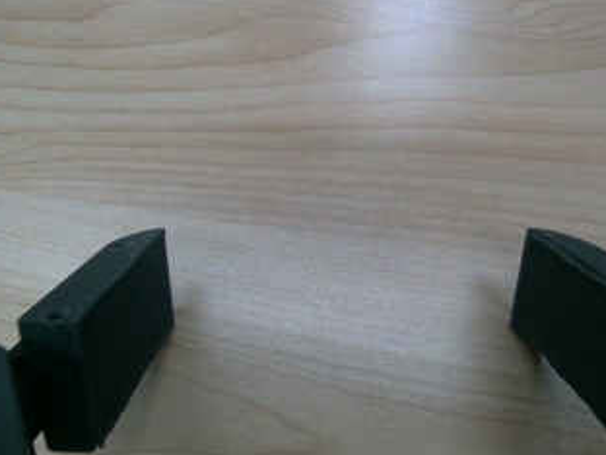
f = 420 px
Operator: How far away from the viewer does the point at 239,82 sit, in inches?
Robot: 5.5 in
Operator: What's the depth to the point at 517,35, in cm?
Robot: 15.0 cm
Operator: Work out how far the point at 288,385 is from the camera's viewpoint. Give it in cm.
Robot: 9.5 cm
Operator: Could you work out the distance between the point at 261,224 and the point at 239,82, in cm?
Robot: 5.5 cm
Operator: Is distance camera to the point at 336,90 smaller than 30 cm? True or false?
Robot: True
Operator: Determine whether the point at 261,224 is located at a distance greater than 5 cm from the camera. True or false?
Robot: True
